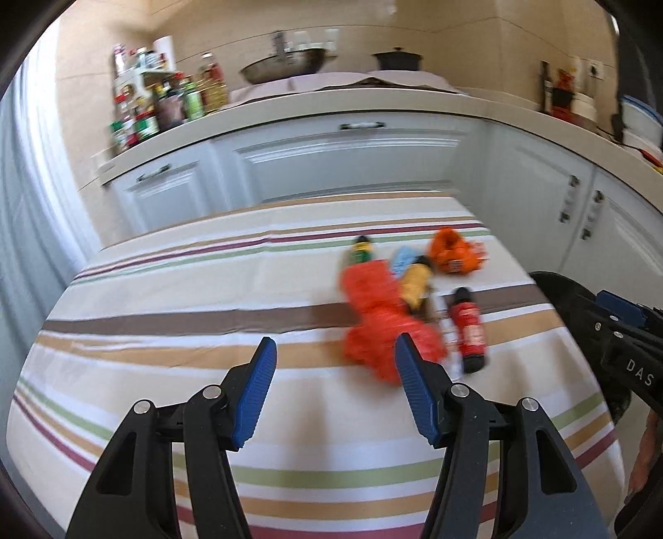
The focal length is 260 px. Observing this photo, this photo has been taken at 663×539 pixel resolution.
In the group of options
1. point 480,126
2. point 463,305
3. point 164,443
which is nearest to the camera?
point 164,443

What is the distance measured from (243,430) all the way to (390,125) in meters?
0.712

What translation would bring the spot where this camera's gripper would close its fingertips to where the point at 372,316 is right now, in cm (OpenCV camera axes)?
(2.4, -1.1, 2.7)

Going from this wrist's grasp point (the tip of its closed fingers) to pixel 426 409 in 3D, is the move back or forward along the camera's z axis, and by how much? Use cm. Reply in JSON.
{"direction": "back", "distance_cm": 5.8}

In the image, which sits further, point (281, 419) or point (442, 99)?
point (442, 99)

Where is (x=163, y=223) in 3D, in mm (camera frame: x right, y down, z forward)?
(-538, -173, 654)

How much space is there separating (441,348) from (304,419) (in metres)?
0.100

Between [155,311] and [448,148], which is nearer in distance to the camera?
[155,311]

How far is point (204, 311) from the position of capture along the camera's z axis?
0.746ft

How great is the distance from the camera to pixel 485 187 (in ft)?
2.319

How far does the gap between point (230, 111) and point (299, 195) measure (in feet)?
1.020

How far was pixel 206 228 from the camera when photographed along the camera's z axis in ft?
1.211

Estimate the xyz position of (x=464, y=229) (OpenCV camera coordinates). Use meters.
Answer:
(0.170, -0.065, 0.299)

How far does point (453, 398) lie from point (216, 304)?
22.8cm

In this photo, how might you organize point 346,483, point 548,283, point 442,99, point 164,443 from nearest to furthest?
point 164,443 < point 346,483 < point 548,283 < point 442,99

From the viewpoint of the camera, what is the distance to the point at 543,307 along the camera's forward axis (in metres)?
0.186

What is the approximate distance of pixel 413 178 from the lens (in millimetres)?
694

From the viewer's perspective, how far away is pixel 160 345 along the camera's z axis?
197 millimetres

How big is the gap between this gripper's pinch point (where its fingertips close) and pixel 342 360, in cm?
5.5

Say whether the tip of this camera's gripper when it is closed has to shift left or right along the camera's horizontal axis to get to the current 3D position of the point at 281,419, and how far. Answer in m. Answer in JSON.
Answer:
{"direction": "left", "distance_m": 0.035}

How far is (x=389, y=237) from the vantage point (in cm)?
29.7

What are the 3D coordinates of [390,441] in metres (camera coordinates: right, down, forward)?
(0.034, 0.099, 0.129)

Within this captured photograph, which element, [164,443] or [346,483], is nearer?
[164,443]

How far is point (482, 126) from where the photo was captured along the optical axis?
1.901 ft

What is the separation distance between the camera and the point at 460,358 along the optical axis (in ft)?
0.489

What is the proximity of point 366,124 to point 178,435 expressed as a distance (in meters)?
0.681
